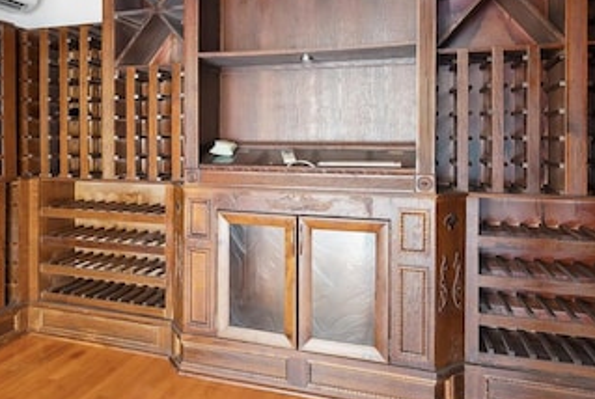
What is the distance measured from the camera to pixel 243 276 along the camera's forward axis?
2720 millimetres

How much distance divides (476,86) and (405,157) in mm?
532

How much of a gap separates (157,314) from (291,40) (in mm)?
1797

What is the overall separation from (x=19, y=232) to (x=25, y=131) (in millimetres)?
650

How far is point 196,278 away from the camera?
275 cm

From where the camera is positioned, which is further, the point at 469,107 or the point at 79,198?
the point at 79,198

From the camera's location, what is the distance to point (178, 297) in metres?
2.92

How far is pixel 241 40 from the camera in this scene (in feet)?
9.72

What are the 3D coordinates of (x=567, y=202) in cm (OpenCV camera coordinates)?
(135, -1, 278)

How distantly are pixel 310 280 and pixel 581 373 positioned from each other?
4.10 feet

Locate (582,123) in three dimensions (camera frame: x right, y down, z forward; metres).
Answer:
(1.27, -0.36, 2.42)

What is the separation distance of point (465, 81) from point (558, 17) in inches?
22.0

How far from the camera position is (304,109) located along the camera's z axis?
298cm

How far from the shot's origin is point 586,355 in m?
2.65

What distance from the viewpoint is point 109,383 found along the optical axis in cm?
270

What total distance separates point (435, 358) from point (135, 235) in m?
1.88

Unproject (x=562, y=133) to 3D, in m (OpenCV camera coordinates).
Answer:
(1.23, -0.33, 2.52)

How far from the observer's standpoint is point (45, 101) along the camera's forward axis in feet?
10.2

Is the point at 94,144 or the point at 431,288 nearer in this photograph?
the point at 431,288

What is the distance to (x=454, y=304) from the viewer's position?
8.51ft

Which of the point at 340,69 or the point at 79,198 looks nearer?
the point at 340,69
